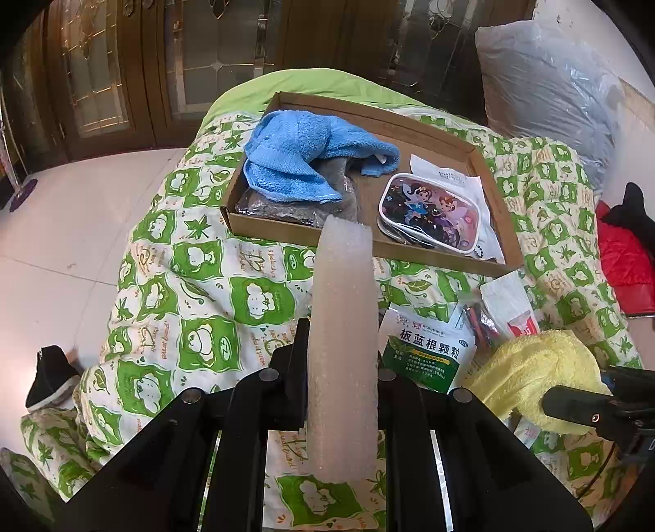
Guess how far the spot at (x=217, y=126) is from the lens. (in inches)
approx. 12.1 in
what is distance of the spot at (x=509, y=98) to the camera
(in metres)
approx. 0.366 m
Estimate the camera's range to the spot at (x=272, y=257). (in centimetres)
approx. 20.0 cm
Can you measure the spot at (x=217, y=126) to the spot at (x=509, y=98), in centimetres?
approx. 61.8 cm
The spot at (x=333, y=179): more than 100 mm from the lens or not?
yes
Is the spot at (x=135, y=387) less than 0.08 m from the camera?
no
